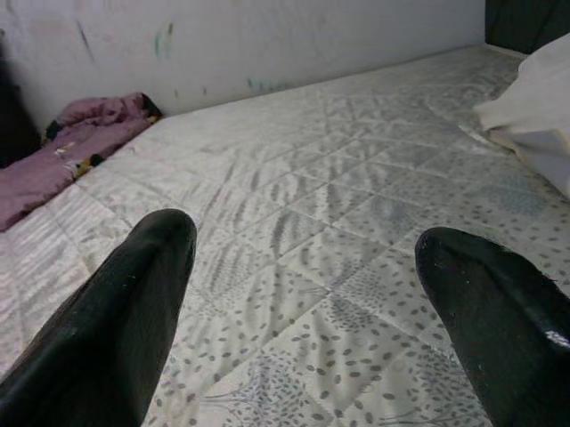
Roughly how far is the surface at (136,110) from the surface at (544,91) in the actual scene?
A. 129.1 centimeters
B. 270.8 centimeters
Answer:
A. 129.1 centimeters
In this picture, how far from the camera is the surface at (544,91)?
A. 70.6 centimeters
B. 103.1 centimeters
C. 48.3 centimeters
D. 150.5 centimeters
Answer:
C. 48.3 centimeters
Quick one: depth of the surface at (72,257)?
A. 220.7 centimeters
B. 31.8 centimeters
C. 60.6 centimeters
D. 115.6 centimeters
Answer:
C. 60.6 centimeters
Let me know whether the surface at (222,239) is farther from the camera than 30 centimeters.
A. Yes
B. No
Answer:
A. Yes
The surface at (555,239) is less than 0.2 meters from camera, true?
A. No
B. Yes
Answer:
A. No
